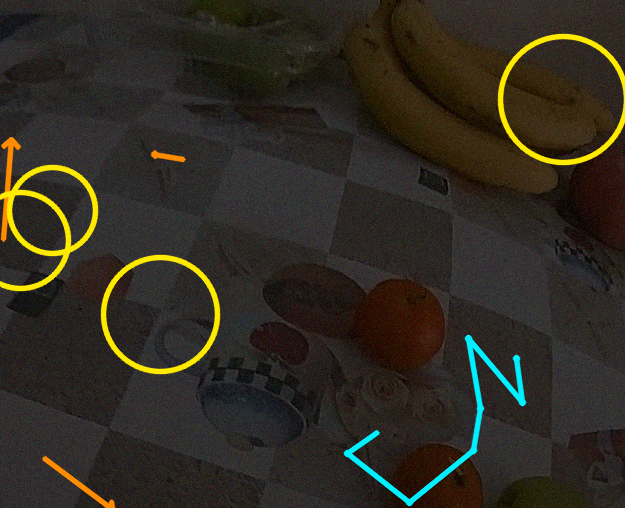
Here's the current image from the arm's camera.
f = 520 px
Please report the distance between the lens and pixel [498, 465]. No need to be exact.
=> 0.21 meters
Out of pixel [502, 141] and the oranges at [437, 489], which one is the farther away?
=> pixel [502, 141]
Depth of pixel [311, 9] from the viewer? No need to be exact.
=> 0.41 meters
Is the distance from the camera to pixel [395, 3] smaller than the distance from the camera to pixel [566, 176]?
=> yes
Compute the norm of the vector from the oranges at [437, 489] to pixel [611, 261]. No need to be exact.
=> 0.26 meters
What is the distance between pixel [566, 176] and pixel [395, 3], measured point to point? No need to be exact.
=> 0.19 meters
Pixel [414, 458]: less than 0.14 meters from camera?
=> no
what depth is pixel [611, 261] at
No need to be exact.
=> 0.34 meters
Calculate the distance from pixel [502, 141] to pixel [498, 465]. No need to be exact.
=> 0.21 meters
